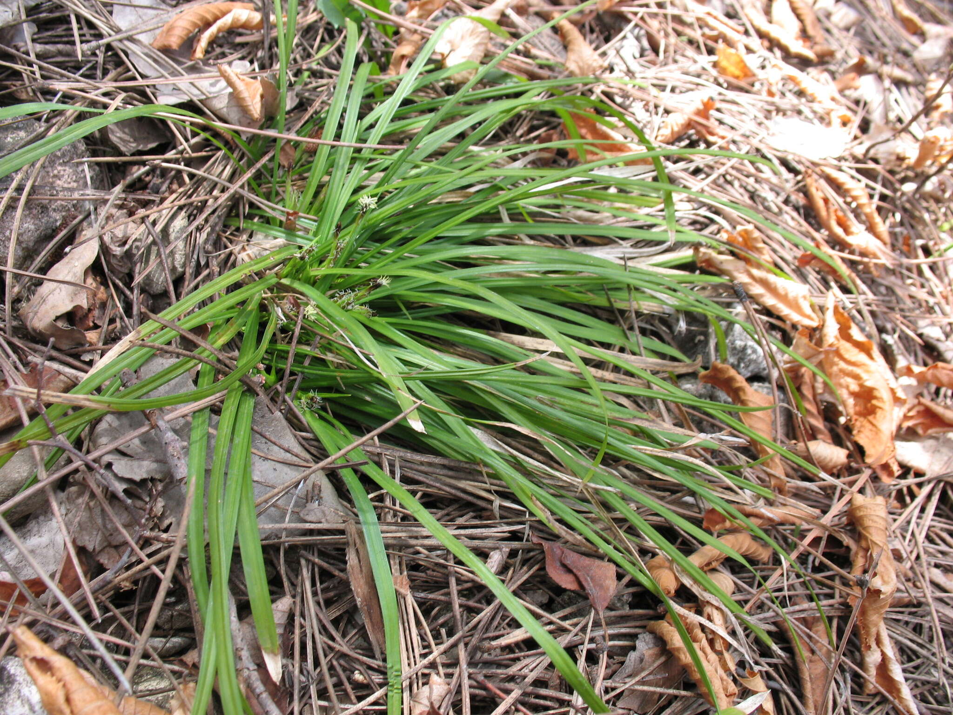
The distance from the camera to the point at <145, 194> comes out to 8 inches.
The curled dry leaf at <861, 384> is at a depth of 9 inches.
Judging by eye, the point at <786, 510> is 8 inches from the camera.
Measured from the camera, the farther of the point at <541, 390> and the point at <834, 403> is the point at <834, 403>.
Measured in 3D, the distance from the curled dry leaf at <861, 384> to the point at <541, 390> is 5 inches.
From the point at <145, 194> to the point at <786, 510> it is 9 inches.
